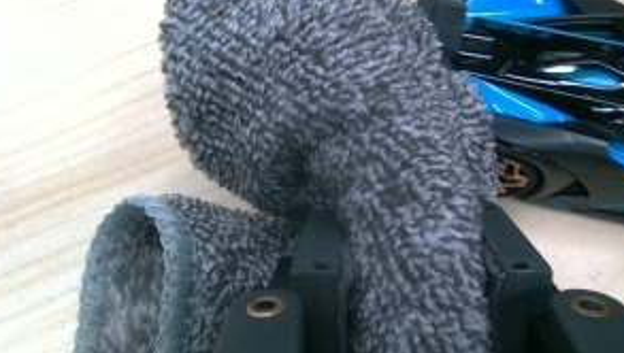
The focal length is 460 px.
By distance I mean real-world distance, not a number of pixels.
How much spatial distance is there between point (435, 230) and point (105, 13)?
15.3 cm

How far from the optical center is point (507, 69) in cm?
11.8

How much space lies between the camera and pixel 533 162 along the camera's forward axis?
11.4 centimetres

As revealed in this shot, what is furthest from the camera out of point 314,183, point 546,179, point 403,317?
point 546,179

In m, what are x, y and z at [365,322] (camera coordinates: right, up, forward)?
(0.008, -0.022, 0.067)

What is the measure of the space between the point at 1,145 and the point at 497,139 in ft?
0.467

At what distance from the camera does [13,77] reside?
0.160m

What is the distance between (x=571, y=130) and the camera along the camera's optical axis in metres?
0.110

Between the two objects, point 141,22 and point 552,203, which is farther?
point 141,22

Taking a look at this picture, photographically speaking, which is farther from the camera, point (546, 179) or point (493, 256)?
point (546, 179)

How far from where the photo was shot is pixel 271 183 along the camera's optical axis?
86 mm

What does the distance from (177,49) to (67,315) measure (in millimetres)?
79

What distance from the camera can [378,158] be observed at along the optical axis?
0.244 ft

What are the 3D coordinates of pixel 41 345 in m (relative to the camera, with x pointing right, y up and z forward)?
(-0.066, -0.042, 0.117)

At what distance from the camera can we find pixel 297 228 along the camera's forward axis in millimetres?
92

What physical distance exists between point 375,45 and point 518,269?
1.71 inches

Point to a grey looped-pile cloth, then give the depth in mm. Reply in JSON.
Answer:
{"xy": [333, 141], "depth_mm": 78}

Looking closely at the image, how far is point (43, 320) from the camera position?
0.396ft
